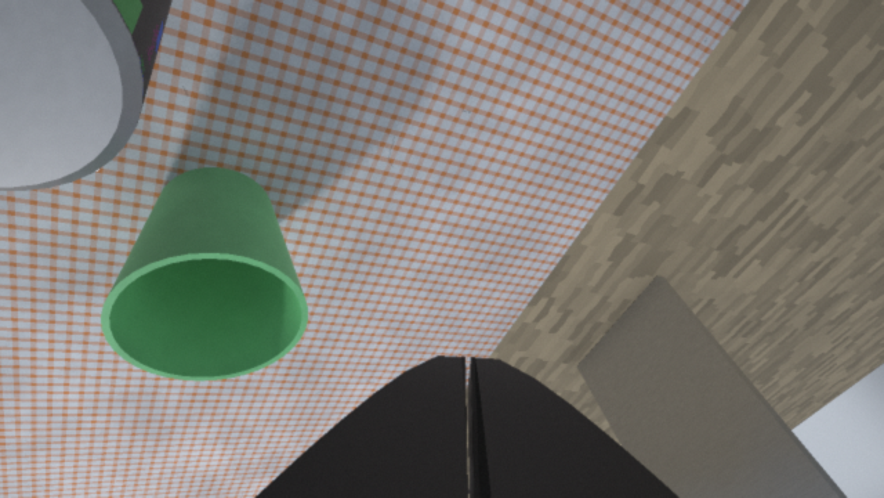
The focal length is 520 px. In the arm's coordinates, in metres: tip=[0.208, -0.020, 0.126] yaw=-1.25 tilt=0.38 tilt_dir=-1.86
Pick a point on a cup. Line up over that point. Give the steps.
Cup: pixel (206, 295)
Going straight down, the gripper lands at: (326, 2)
Error right in the picture ≈ -0.083 m
Error up in the picture ≈ -0.135 m
Picture right, in the arm's axes = (cos(yaw), sin(yaw)) = (cos(-1.25), sin(-1.25)) = (0.315, -0.949)
Picture up, in the arm's axes = (-sin(yaw), cos(yaw)) = (0.949, 0.315)
Move = error right × picture right + error up × picture up = -0.083 × (0.315, -0.949) + (-0.135) × (0.949, 0.315) = (-0.154, 0.036) m
Goal = tip + move = (0.208, -0.020) + (-0.154, 0.036) = (0.054, 0.016) m
Length of the move = √((-0.154)² + 0.036²) = 0.158 m
Already lined up (within 0.02 m)? 0.158 ≥ 0.02, so no
